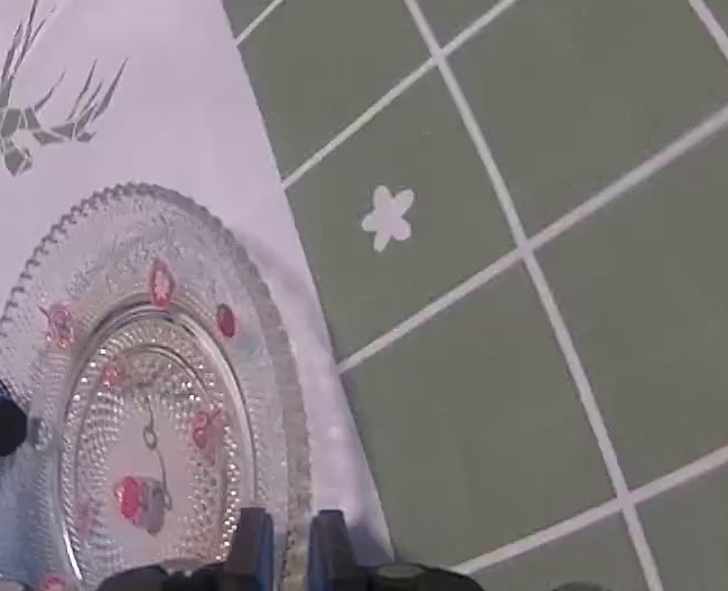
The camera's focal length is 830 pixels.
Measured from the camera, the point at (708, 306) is 123 mm away.
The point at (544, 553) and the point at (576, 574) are 7 mm apart.
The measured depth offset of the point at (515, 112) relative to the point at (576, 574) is 22 mm.
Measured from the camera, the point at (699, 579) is 117 mm away.
